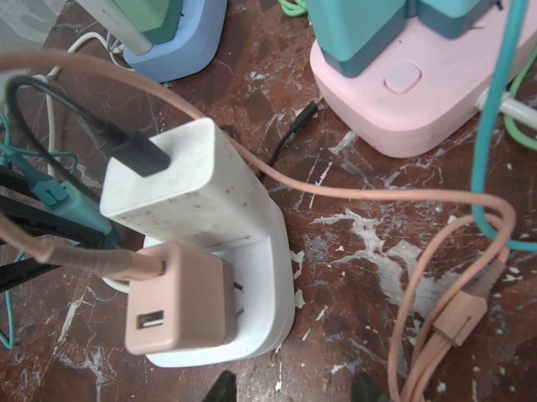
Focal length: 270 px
Between the pink socket block located at (413,95) and the blue socket block located at (183,46), the object the gripper's fingertips would have to travel a shorter distance to reach is the pink socket block.
the green plug located at (154,12) is the destination; in depth from the camera, the pink plug located at (179,297) goes farther
To sit at the horizontal centre of the frame, the white charger located at (183,185) should move right.
